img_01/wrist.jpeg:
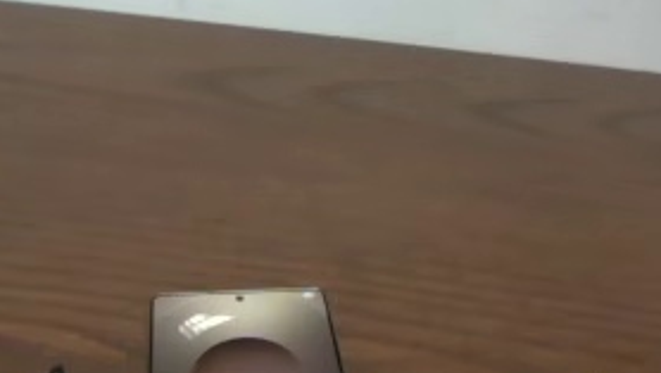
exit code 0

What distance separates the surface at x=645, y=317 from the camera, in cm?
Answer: 38.2 cm
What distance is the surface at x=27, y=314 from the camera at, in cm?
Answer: 32.7 cm
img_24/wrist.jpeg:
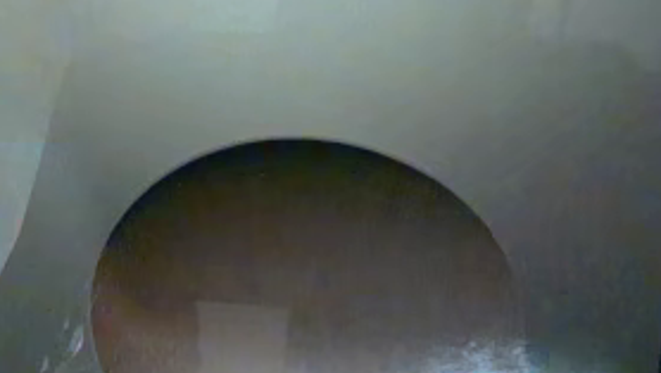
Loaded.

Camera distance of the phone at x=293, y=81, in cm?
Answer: 7.4 cm
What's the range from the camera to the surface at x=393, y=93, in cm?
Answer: 7.4 cm
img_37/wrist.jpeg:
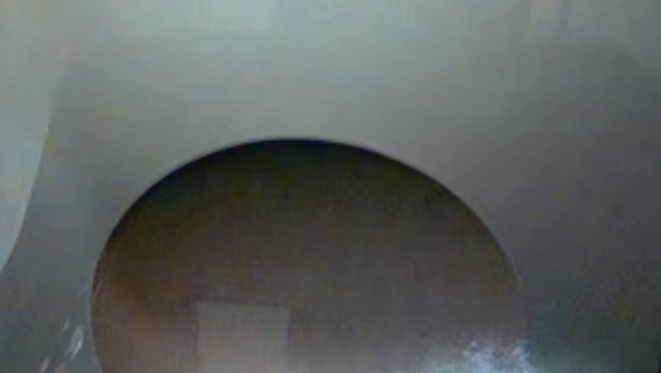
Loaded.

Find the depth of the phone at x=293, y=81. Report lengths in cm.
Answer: 7.5 cm
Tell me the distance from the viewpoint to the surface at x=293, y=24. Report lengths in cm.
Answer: 7.3 cm
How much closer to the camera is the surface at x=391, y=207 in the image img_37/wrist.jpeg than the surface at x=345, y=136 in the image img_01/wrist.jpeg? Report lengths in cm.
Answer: 40.4 cm
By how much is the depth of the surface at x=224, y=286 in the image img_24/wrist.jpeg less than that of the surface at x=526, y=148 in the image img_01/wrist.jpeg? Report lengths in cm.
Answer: 42.2 cm
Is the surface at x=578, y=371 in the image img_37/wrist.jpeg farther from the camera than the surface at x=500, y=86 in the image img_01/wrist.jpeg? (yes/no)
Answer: no
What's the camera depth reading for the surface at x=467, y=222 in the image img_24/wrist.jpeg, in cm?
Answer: 8.0 cm
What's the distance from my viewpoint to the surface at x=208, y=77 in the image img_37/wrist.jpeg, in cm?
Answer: 7.5 cm
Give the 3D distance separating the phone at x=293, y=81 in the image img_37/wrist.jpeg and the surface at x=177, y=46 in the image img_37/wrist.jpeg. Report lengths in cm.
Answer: 1.2 cm
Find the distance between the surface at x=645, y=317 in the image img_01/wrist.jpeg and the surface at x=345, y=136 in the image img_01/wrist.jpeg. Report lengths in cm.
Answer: 20.3 cm
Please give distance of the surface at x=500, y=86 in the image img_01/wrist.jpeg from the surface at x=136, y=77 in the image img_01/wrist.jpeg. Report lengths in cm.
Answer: 26.6 cm
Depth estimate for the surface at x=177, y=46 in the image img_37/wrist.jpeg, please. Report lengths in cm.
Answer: 7.4 cm
